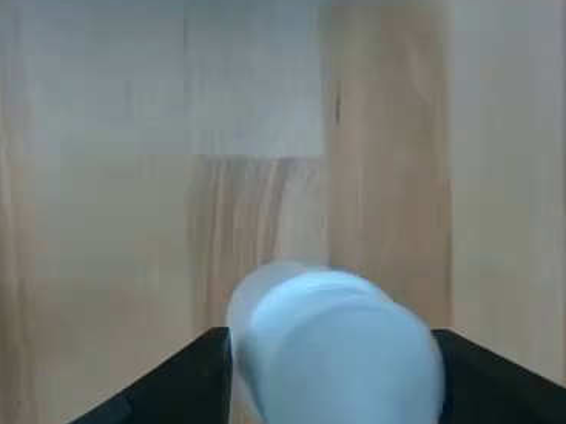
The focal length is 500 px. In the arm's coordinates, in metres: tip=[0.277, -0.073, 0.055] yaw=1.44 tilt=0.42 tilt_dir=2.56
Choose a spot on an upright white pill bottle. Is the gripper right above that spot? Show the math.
Upright white pill bottle: pixel (329, 375)
Where the gripper would land: (332, 350)
Gap right in the image ≈ -0.007 m
Gap up in the image ≈ -0.002 m
Image right, in the arm's axes = (cos(yaw), sin(yaw)) = (cos(1.44), sin(1.44)) = (0.130, 0.991)
Image up, in the arm's axes = (-sin(yaw), cos(yaw)) = (-0.991, 0.130)
Move = gap right × image right + gap up × image up = -0.007 × (0.130, 0.991) + (-0.002) × (-0.991, 0.130) = (0.001, -0.007) m
Target = tip + move = (0.277, -0.073) + (0.001, -0.007) = (0.278, -0.080) m
Length of the move = √(0.001² + (-0.007)²) = 0.007 m
Lined up (within 0.02 m)? 0.007 < 0.02, so yes
